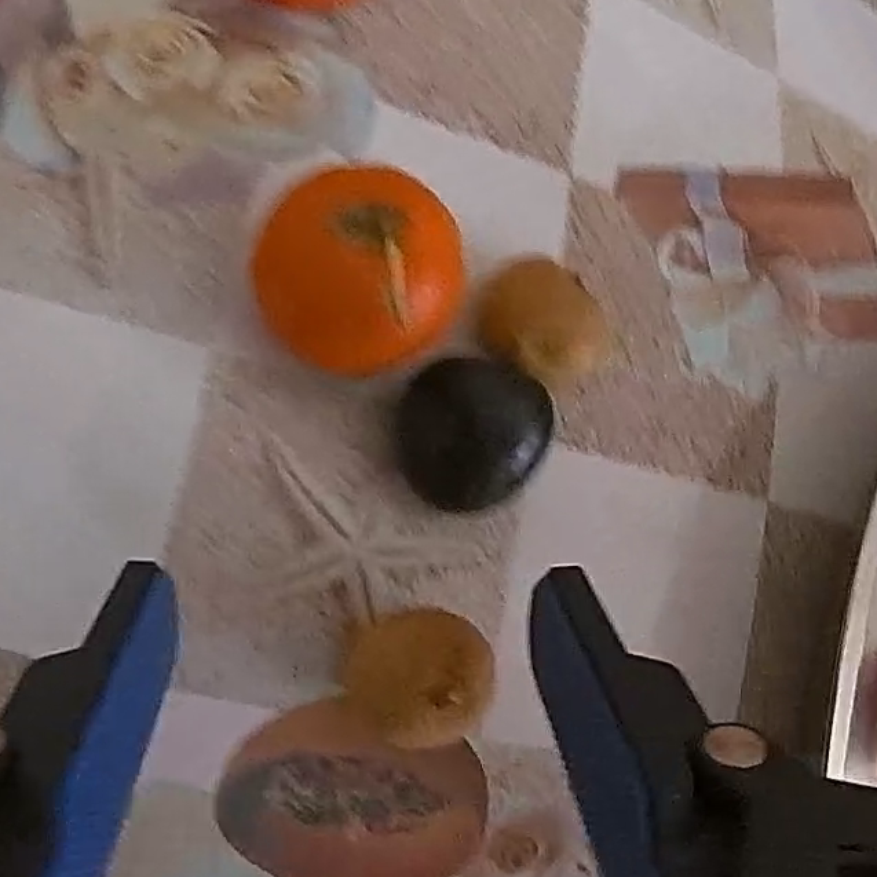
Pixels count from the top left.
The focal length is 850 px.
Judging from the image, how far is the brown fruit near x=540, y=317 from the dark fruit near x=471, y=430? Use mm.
Around 26 mm.
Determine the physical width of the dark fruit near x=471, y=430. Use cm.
Around 2.7 cm.
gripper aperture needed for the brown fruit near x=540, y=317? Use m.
Around 0.026 m.
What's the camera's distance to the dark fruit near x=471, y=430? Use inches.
Around 5.5 in.
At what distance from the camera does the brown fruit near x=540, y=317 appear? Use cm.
Around 15.0 cm.
